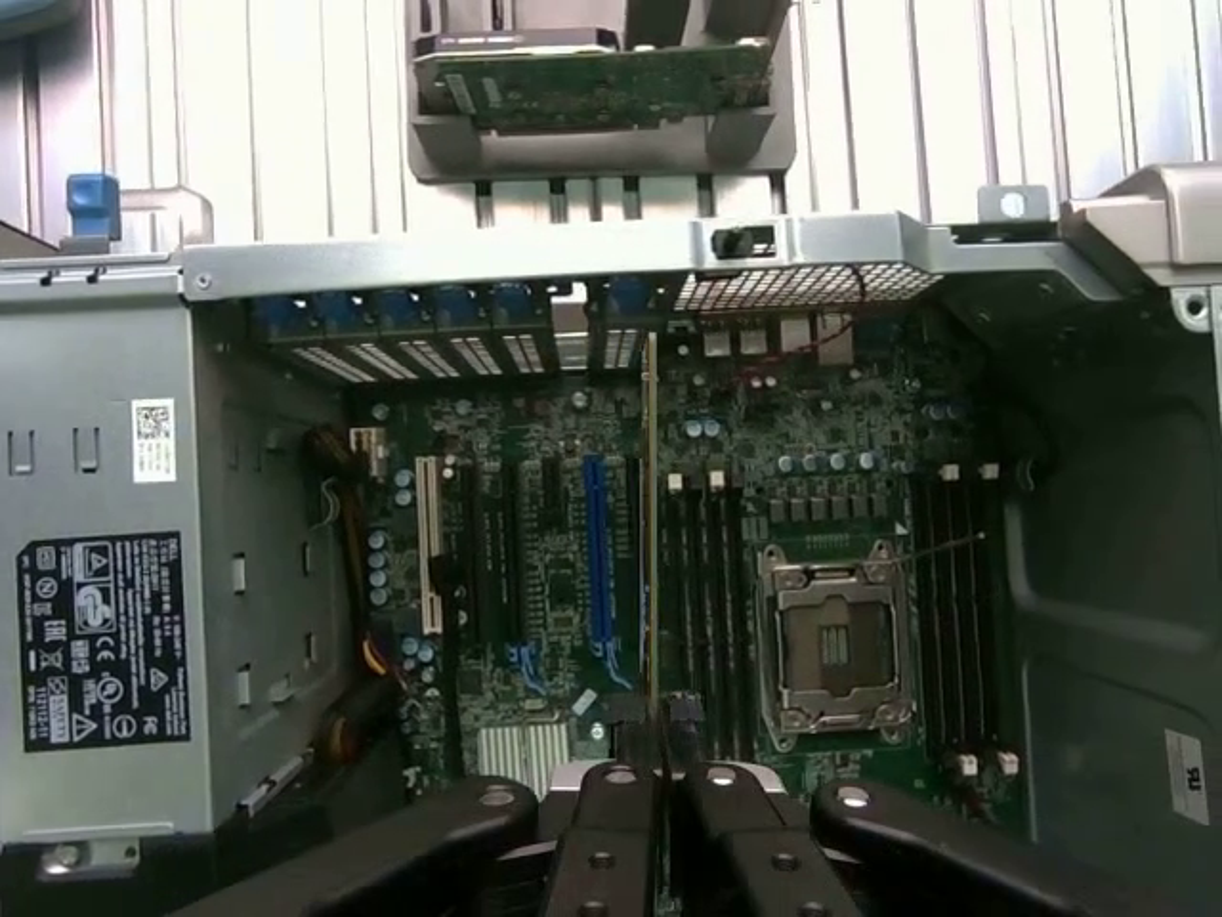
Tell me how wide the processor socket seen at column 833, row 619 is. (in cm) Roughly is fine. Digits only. 8
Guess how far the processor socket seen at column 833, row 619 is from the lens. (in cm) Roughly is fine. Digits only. 38
